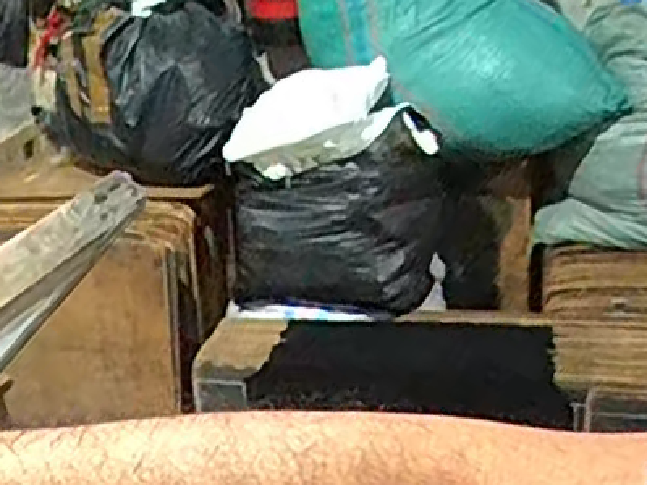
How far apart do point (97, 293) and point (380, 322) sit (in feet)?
1.93

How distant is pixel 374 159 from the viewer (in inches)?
72.27

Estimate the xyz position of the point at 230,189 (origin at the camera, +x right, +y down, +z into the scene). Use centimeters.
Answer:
(-19.4, -11.0, 191.5)

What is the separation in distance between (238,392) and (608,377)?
0.66 metres

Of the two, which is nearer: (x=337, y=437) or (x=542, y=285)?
(x=337, y=437)

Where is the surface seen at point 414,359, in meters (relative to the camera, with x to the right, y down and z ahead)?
(0.179, 0.231, 1.820)

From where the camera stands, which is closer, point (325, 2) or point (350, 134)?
point (350, 134)

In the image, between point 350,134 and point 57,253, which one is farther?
point 350,134

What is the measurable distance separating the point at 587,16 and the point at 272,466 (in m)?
1.89

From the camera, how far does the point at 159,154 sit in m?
2.04

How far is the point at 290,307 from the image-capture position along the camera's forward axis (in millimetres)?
1908

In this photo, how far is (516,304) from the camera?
86.36 inches

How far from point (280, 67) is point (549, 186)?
0.74 metres

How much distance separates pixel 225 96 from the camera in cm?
211.1

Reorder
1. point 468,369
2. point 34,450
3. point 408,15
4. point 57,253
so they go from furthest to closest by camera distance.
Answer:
point 408,15
point 468,369
point 57,253
point 34,450

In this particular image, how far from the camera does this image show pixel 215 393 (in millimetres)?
1698

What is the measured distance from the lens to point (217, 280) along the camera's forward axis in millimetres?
1994

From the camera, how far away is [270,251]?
1896 millimetres

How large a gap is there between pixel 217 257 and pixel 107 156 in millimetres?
378

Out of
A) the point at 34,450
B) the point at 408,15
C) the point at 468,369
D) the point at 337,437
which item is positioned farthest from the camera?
the point at 408,15

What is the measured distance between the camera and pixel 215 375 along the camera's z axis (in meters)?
1.71

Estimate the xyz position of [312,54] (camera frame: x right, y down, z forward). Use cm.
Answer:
(-2.6, -45.8, 223.6)

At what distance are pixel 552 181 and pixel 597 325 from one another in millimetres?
435
